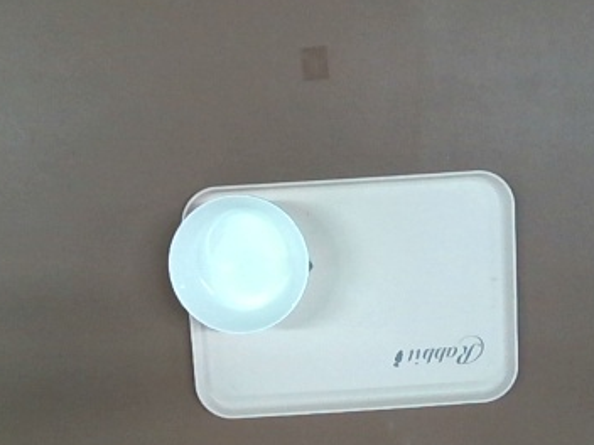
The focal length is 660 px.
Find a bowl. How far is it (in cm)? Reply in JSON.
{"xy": [238, 251], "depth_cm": 58.9}
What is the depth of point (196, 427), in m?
0.63
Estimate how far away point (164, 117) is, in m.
0.59
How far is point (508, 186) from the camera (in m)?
0.60
